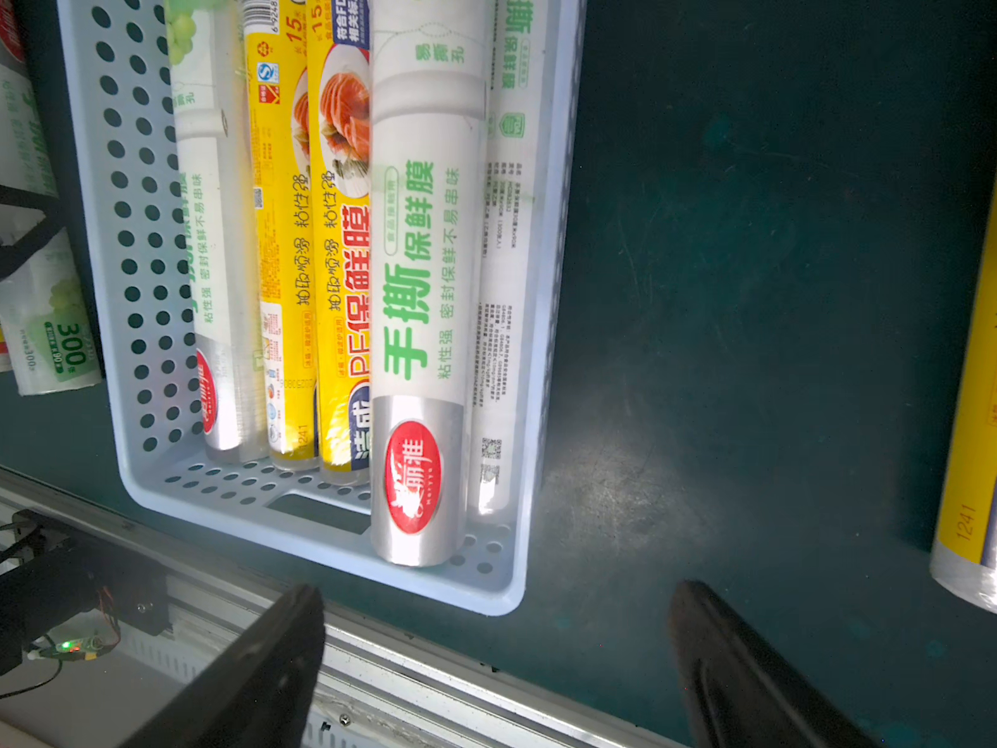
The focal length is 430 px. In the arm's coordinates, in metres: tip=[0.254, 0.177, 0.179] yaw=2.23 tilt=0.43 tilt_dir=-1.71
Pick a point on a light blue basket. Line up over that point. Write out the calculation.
Light blue basket: at (130, 196)
Going straight down, the gripper lands at: (583, 416)
Offset right in the picture ~ -0.248 m
Offset up in the picture ~ 0.115 m
Picture right, in the arm's axes = (cos(yaw), sin(yaw)) = (cos(2.23), sin(2.23)) = (-0.612, 0.790)
Picture up, in the arm's axes = (-sin(yaw), cos(yaw)) = (-0.790, -0.612)
Move = offset right * picture right + offset up * picture up = -0.248 * (-0.612, 0.790) + 0.115 * (-0.790, -0.612) = (0.061, -0.266) m
Target = tip + move = (0.254, 0.177) + (0.061, -0.266) = (0.315, -0.089) m
Length of the move = sqrt(0.061**2 + (-0.266)**2) = 0.273 m
Lined up before moving (within 0.02 m)? 0.273 >= 0.02, so no
